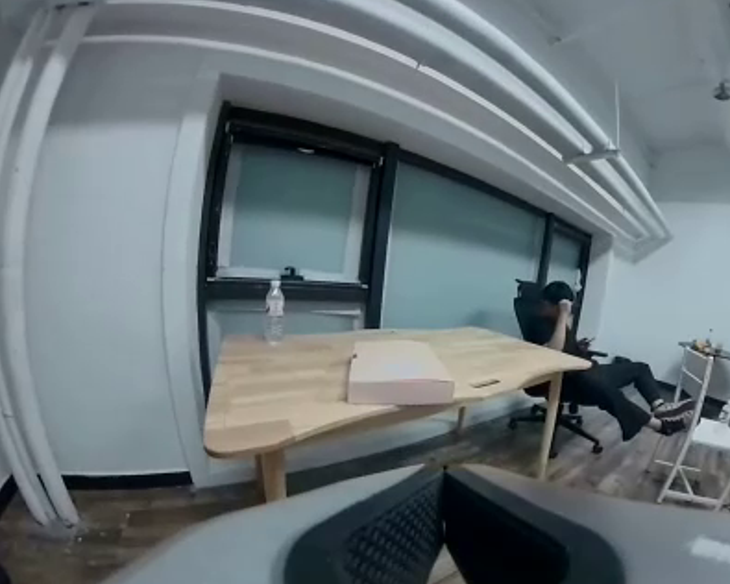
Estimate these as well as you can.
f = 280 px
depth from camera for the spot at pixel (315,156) 1.56 meters
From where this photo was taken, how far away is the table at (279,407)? 0.57 meters
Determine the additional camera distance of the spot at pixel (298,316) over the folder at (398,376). 1.00 meters
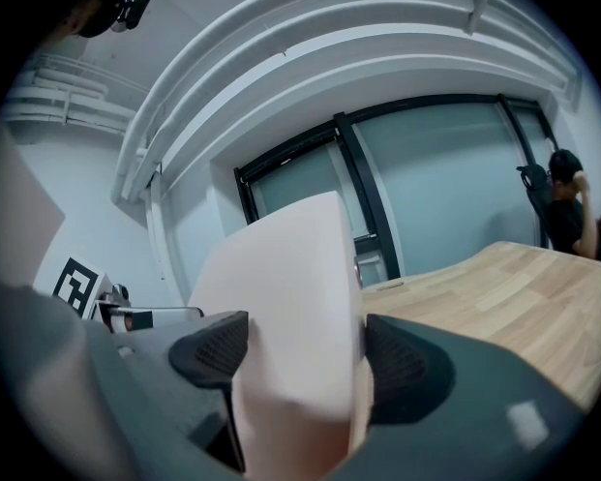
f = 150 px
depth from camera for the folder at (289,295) 0.09 meters
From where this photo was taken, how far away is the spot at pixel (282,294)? 0.09 meters
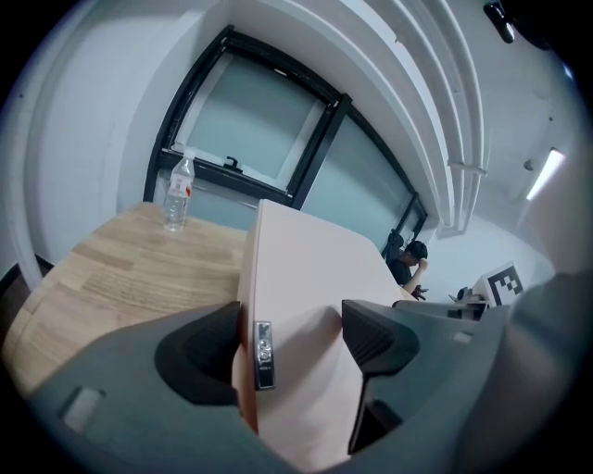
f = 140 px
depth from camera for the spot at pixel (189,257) 0.29 meters
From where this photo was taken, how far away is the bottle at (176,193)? 0.30 meters
